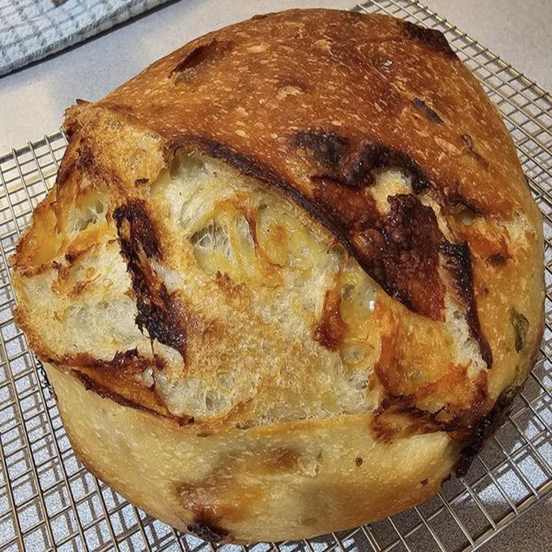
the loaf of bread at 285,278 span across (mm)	220
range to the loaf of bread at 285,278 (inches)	17.0
